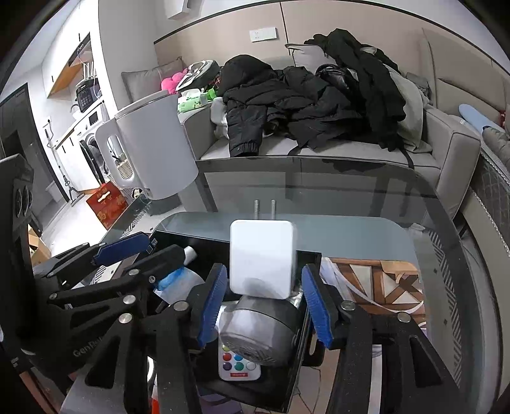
What's the actual width across the white charger block located at [262, 258], in centimetres?
I'd put it at 4.7 cm.
If you stretched a string from the colourful-buttoned remote located at [239, 363] straight to the white charger block located at [262, 258], how long would it be, in centimetres?
It's about 10.6 cm.
